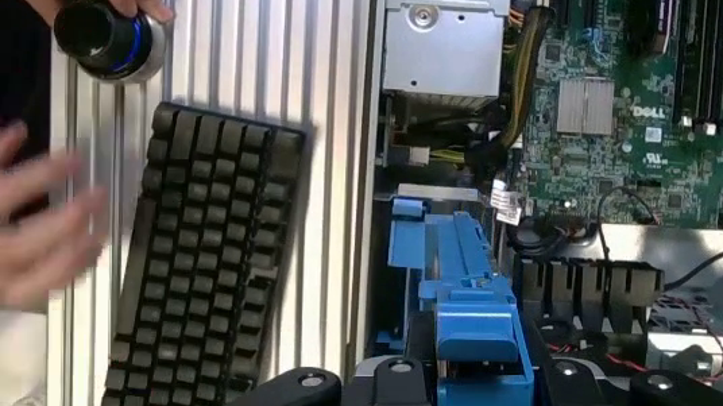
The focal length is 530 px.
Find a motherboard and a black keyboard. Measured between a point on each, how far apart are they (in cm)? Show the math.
Motherboard: pixel (699, 81), depth: about 42.5 cm
Black keyboard: pixel (220, 173), depth: about 42.2 cm
Difference across the image: about 39.1 cm
Depth difference = 42.5 - 42.2 = 0.3 cm
Total distance = sqrt(difference across the image^2 + depth difference^2) = sqrt(39.1^2 + 0.3^2) = 39.1 cm
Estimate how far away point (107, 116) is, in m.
0.455
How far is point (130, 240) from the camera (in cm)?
42.3
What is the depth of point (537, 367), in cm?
11.4
